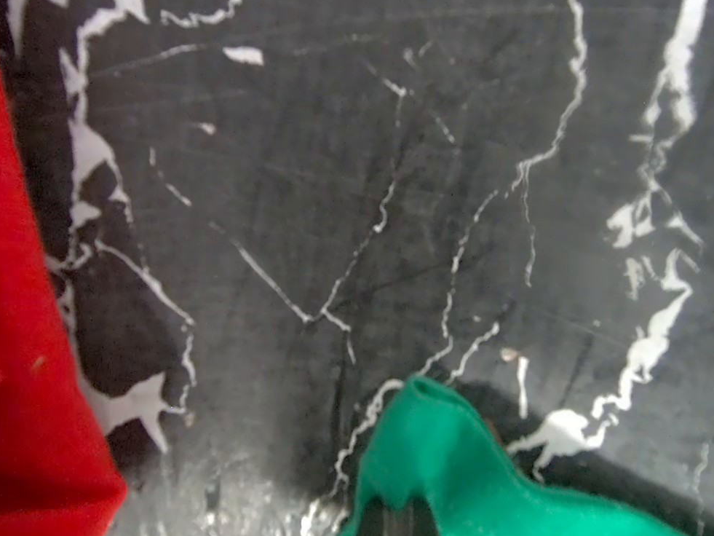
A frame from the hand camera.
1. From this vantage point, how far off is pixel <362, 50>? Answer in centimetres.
approx. 7.6 centimetres
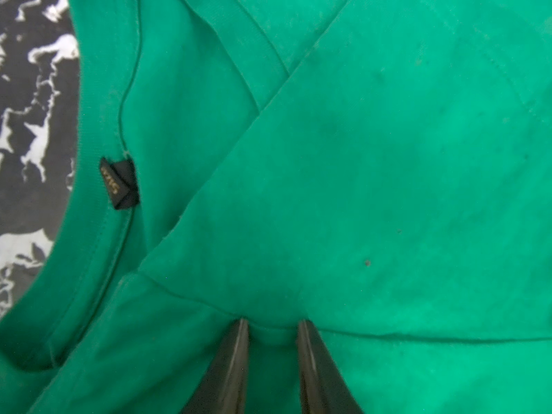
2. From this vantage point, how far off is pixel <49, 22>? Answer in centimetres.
approx. 9.1 centimetres
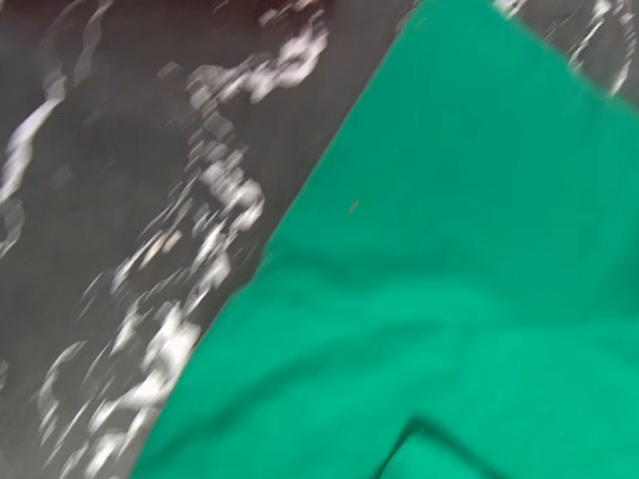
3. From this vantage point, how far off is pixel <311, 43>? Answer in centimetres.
approx. 21.5 centimetres
